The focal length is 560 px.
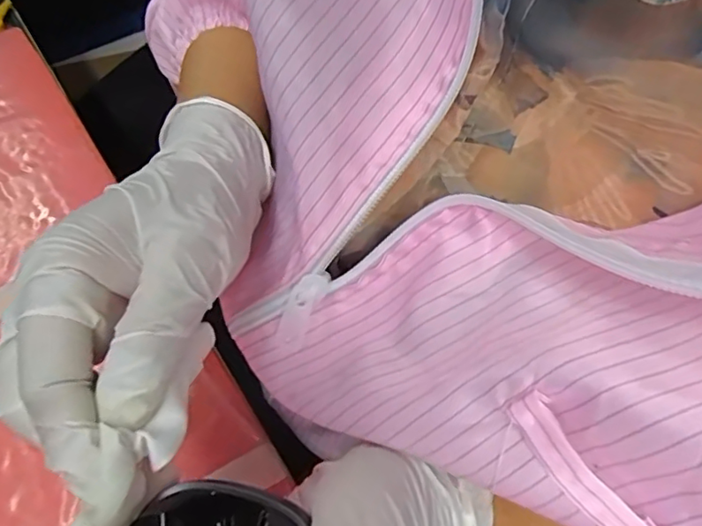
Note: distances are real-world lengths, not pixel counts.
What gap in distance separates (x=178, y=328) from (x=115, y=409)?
29 mm

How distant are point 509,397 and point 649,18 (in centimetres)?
10.3

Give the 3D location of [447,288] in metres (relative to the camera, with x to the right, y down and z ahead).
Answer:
(0.031, 0.008, 0.184)

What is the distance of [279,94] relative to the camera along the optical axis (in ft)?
0.612

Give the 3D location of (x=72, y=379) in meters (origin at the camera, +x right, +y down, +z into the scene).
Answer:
(-0.080, 0.033, 0.159)

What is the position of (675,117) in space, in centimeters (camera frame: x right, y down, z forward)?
(8.0, -3.6, 13.8)

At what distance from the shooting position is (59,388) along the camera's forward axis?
0.155 m

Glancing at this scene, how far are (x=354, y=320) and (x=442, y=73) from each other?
0.091m

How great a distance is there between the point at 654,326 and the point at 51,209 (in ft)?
1.086

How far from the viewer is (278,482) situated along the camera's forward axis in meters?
0.278

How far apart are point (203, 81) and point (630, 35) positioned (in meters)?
0.198

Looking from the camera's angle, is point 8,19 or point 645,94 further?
point 8,19

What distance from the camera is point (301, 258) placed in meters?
0.201

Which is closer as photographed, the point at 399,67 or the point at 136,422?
the point at 136,422

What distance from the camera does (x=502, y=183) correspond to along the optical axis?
0.184 meters

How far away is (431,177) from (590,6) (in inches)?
2.79

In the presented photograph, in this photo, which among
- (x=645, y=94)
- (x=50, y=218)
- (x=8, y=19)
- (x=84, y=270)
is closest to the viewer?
(x=645, y=94)

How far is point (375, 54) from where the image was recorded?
0.610ft

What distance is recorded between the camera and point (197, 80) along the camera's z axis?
0.906 ft

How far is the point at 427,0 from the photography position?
0.178m

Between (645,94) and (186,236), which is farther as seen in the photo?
(186,236)

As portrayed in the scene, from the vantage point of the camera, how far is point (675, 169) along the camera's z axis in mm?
148

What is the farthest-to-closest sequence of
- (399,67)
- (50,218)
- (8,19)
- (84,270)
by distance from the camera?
(8,19)
(50,218)
(399,67)
(84,270)
